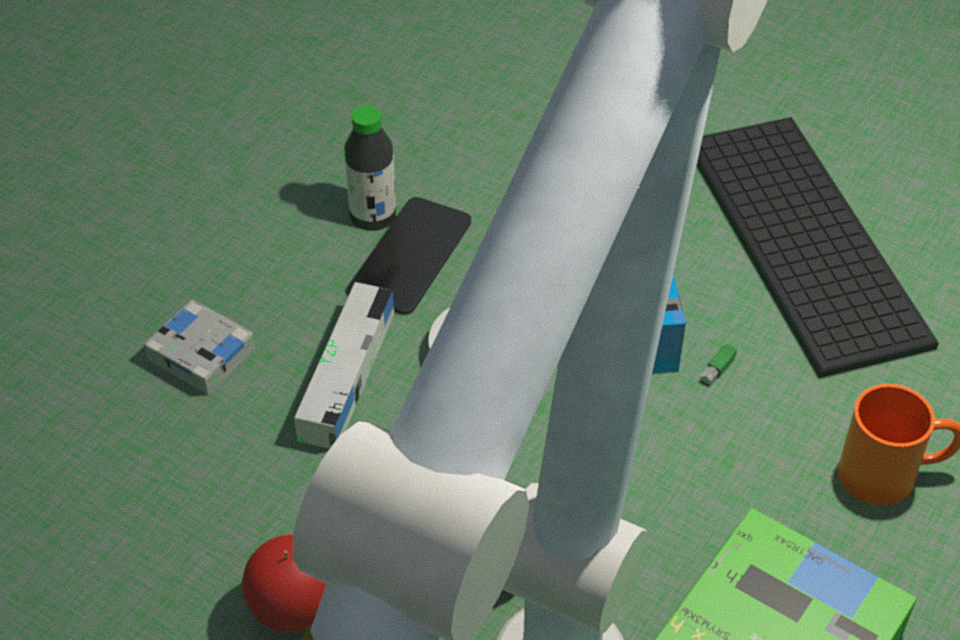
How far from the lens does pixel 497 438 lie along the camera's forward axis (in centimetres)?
83.5

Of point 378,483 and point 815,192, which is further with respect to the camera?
point 815,192

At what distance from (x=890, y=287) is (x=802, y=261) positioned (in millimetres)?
94

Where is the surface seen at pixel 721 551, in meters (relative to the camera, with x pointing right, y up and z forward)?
(0.210, -0.201, 1.399)

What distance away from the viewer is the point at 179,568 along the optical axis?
1460 mm

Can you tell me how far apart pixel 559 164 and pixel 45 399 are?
0.875m

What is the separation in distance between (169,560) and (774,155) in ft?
2.640

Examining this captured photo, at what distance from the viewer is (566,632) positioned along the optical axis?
1270 mm

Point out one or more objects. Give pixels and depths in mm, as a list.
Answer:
- mug (885, 462): 1459 mm
- plug (719, 363): 1602 mm

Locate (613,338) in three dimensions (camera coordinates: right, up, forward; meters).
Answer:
(0.089, -0.012, 1.074)

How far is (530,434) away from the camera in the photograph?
5.122 feet

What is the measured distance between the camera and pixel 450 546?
0.795 metres

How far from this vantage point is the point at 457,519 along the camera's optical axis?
79.9cm

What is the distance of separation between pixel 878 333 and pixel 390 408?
49.7cm

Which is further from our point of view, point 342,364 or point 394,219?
point 394,219

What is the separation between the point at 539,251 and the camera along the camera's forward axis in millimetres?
854

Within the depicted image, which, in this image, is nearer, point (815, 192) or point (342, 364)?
point (342, 364)

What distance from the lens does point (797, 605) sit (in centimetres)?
136.3
